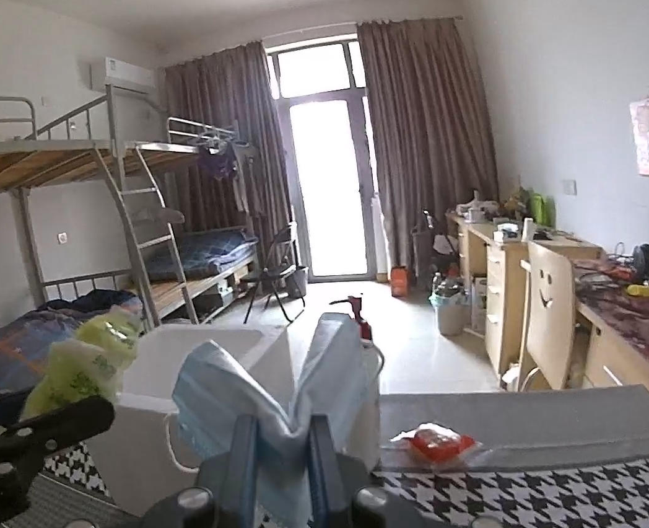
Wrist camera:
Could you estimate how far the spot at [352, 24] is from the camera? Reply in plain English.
The distance between the lens and the spot at [352, 24] is 3.39 m.
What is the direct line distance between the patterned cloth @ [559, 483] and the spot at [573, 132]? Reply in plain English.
Between the patterned cloth @ [559, 483] and the spot at [573, 132], the distance is 2.04 m.
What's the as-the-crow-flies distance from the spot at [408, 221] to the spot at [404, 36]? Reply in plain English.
The straight-line distance between the spot at [408, 221] and the spot at [404, 36] is 1.92 m.
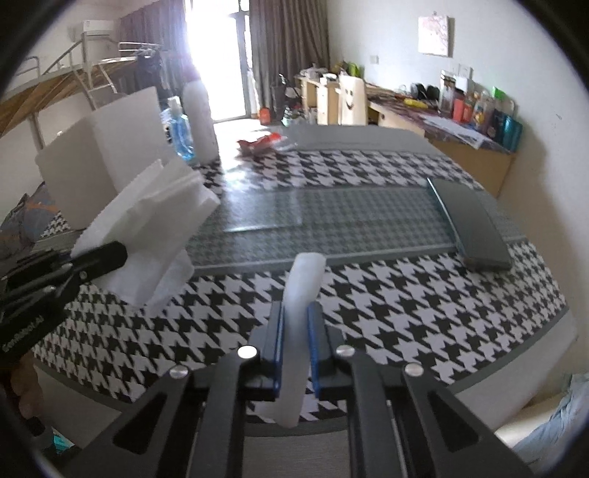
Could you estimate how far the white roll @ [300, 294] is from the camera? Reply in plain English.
The distance between the lens and the white roll @ [300, 294] is 0.12 m.
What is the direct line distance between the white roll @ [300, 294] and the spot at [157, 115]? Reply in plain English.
Between the white roll @ [300, 294] and the spot at [157, 115], the distance is 0.38 m.
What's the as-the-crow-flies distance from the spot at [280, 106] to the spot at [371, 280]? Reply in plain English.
The straight-line distance between the spot at [280, 106] and the spot at [371, 280] is 3.25 m.
